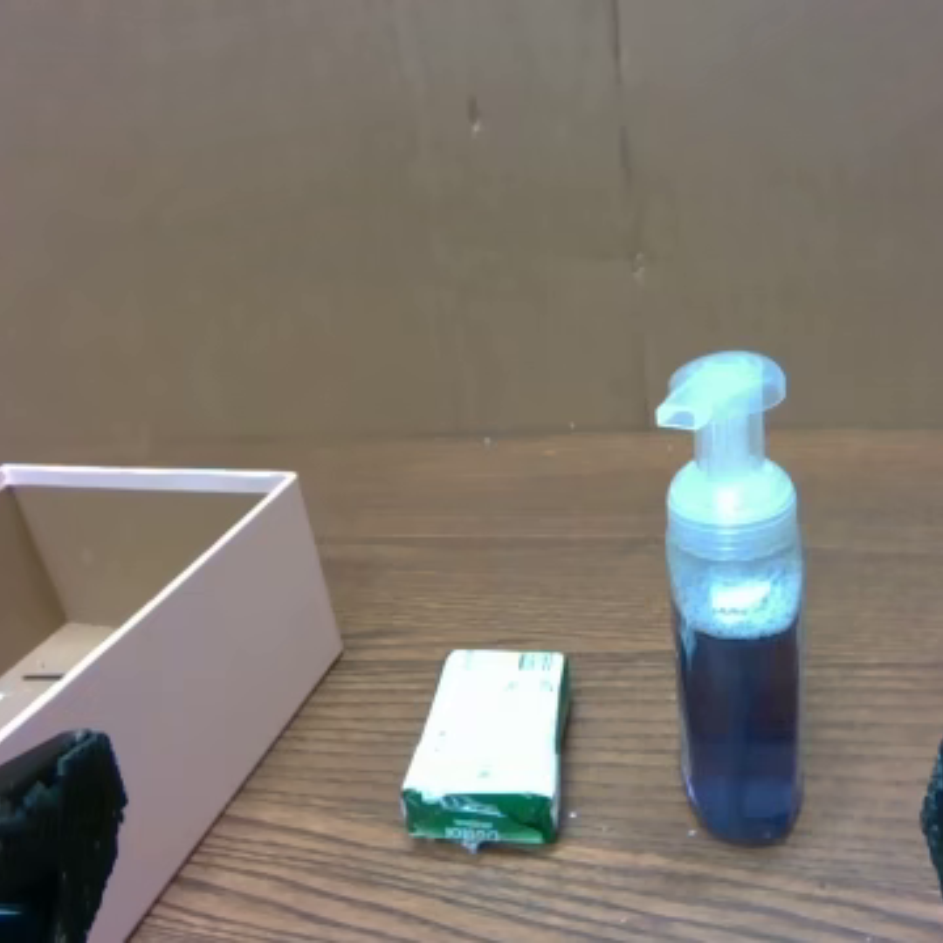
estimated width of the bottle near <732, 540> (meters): 0.039
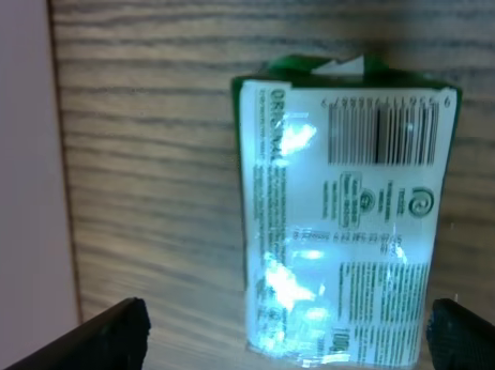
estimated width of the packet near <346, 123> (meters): 0.050
